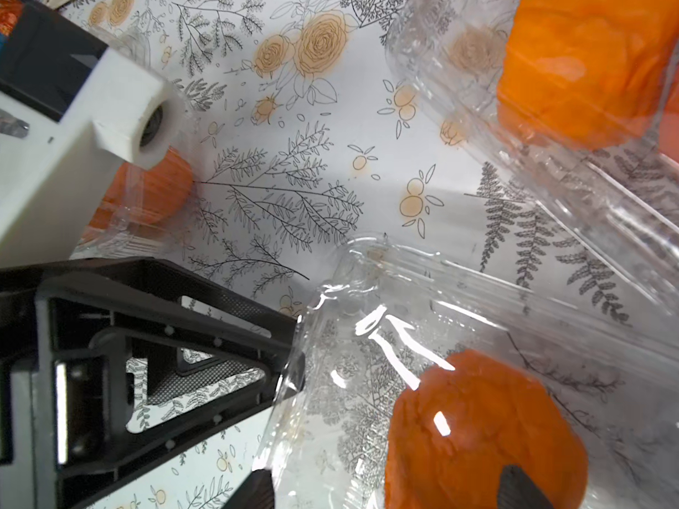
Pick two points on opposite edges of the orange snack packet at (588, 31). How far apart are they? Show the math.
True size ≈ 5.2 cm
Edge pixels: (519, 6), (668, 60)
Size in pixels = √((668 - 519)² + (60 - 6)²) = 158 px
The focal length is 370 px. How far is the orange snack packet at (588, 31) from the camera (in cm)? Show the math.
Depth = focal length × true size / size in pixels = 370 × 5.2 / 158 = 12.2 cm
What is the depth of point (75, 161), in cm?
13.0
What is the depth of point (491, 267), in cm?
17.4
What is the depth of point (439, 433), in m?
0.122
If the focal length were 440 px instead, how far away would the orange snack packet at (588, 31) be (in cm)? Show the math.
Depth = focal length × true size / size in pixels = 440 × 5.2 / 158 = 14.5 cm
